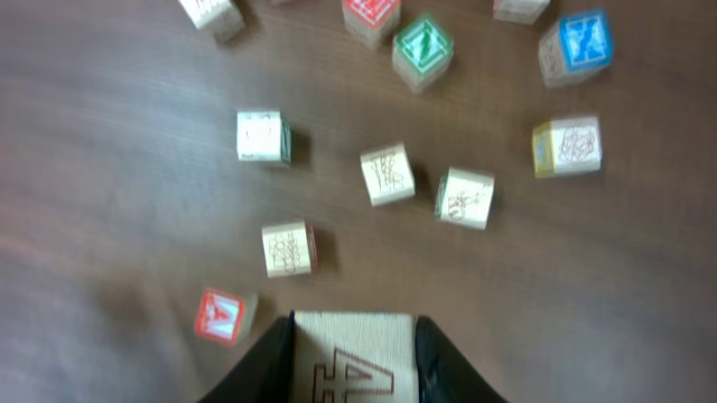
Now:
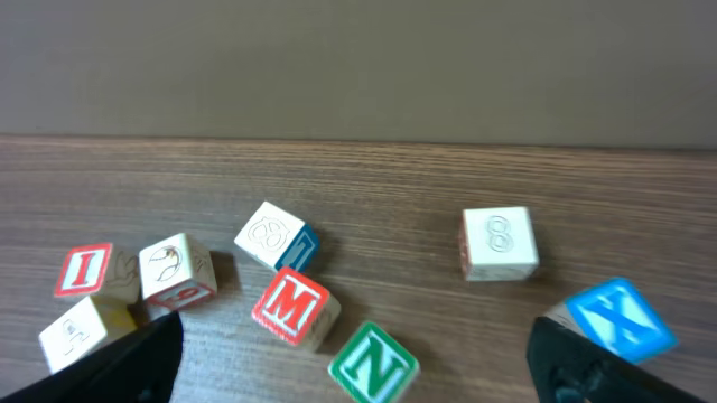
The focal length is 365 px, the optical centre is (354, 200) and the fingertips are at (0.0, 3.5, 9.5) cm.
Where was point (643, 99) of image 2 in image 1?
out of view
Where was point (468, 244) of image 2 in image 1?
out of view
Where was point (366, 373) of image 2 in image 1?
[419, 43]
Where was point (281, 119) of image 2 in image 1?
out of view
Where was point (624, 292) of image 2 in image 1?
[599, 20]
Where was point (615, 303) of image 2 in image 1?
[590, 27]
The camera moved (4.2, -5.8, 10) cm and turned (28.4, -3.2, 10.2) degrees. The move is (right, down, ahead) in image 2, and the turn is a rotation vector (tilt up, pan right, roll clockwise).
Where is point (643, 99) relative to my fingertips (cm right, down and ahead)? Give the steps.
Match in image 1: out of view, so can't triangulate
Depth by eye ≈ 18.9 cm
Right of the camera ≈ 15.2 cm
Down from the camera ≈ -5.3 cm
Offset = (right, down, depth) − fingertips = (15.2, -5.3, 18.9) − (0.0, 3.5, 9.5) = (15.2, -8.8, 9.4) cm
Between the fingers? no
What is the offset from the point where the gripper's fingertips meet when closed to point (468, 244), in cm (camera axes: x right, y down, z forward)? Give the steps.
Match in image 1: out of view, so can't triangulate
Depth by eye ≈ 17.7 cm
Right of the camera = (x − centre x) × depth / focal length = (468 − 354) × 17.7 / 365 = 5.5 cm
Down from the camera = (y − centre y) × depth / focal length = (244 − 200) × 17.7 / 365 = 2.1 cm
Offset = (right, down, depth) − fingertips = (5.5, 2.1, 17.7) − (0.0, 3.5, 9.5) = (5.5, -1.4, 8.2) cm
Between the fingers? no
